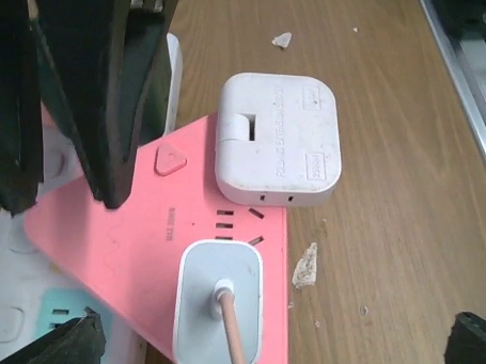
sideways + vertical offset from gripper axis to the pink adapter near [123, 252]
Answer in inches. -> 2.5 inches left; 1.1 inches down.
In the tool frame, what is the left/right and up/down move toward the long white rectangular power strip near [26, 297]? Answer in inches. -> 4.5 inches left; 2.2 inches down.
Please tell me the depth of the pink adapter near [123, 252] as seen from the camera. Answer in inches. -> Approximately 7.0 inches.
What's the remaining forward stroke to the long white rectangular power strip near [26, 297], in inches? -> Approximately 3.3 inches.
